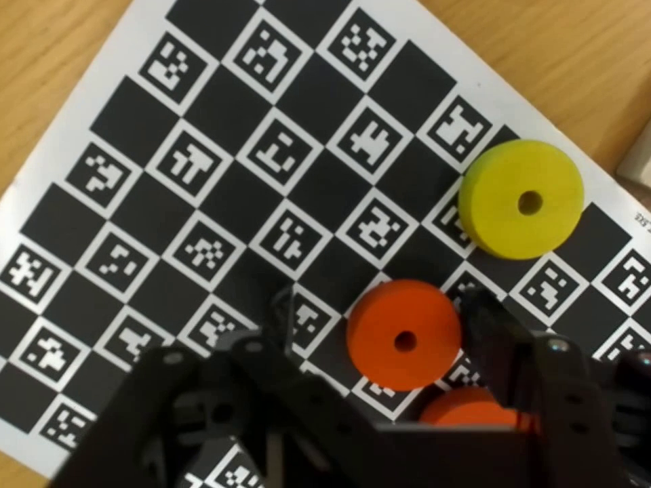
Input: Estimate the distance from the camera to the surface at (274, 173). Give it in cm.
Output: about 15.5 cm
Input: Estimate, in the real 3D scene, the distance from the surface at (468, 139) to the orange disc-shaped block near (385, 328). Give it in cm.
Output: about 6.5 cm
Input: How far into the scene is the surface at (490, 312), counting from the camera (cm)?
Output: about 14.7 cm
Input: Depth of the checkered board near (239, 197) from the viewer (cm)?
Output: about 15.5 cm
Input: The surface at (613, 461) vs the orange disc-shaped block near (385, 328), which is nearer the lens?
Output: the surface at (613, 461)
Input: Determine whether the surface at (18, 83) is located at a distance greater than 7 cm from the camera.
Output: yes
Input: What's the distance to the surface at (95, 385) from the camera position (cm)?
Output: about 16.4 cm
Input: If you stretched a string from the checkered board near (239, 197) straight to the surface at (490, 312), how long would it be (cm)?
Output: about 8.2 cm
